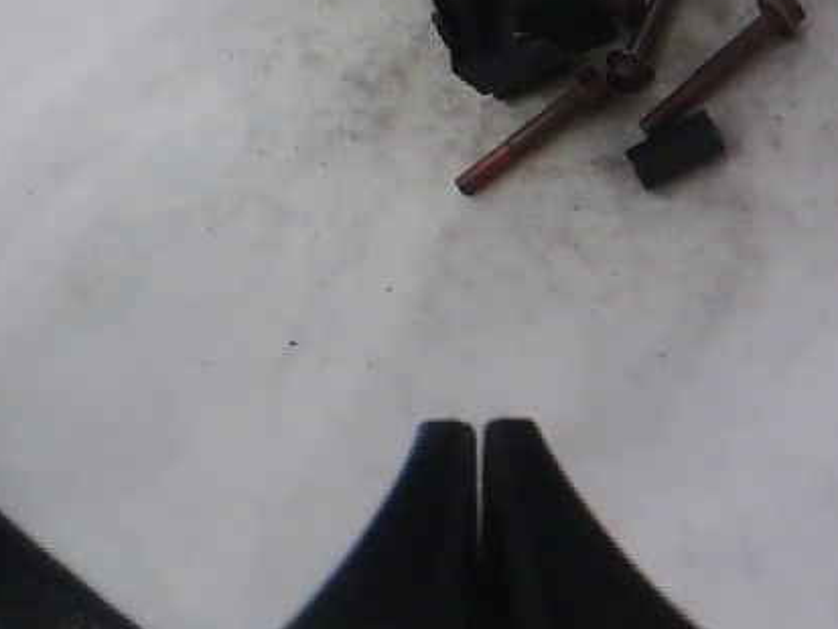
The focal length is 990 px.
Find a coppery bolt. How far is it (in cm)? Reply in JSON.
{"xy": [782, 17], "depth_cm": 38.4}
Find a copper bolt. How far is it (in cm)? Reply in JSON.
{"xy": [587, 92], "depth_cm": 40.4}
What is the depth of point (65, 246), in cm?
49.7
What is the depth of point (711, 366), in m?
0.35
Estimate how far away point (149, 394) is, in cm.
44.3
